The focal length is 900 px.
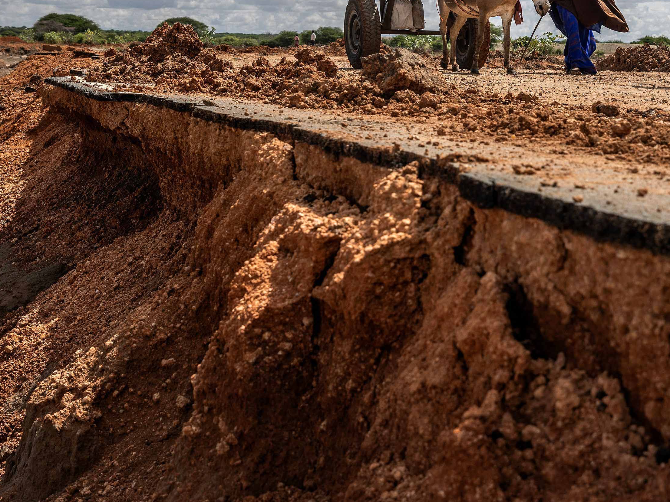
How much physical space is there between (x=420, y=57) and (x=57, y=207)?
5.50 metres

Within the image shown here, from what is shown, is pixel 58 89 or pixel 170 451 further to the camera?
pixel 58 89

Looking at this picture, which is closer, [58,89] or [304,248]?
[304,248]

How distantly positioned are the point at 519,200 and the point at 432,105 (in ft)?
10.4

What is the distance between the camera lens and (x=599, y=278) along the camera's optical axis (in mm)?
2129

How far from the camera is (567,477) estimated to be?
6.74 ft

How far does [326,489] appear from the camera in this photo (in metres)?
2.87

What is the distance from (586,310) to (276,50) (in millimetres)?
18112

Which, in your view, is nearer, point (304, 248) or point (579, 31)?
point (304, 248)

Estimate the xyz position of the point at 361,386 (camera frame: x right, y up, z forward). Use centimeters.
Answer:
(9, -43, 292)

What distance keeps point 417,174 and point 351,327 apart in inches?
21.7

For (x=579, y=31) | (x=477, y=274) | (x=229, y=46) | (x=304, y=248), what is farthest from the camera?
(x=229, y=46)

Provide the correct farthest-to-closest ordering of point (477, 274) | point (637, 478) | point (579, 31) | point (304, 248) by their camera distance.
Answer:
point (579, 31), point (304, 248), point (477, 274), point (637, 478)

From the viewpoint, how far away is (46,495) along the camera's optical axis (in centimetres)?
398

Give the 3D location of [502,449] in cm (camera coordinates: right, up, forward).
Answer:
(40, -47, 217)

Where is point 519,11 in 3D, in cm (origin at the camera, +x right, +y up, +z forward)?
(217, 281, 1032)

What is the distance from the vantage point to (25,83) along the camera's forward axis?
1718 cm

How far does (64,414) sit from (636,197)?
2771mm

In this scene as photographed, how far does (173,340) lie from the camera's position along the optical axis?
4.09 meters

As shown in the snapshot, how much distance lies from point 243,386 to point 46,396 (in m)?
1.60

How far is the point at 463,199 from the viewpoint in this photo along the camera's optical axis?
8.82 feet

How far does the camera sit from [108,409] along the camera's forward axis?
4017mm

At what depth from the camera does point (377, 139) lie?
3.63 m
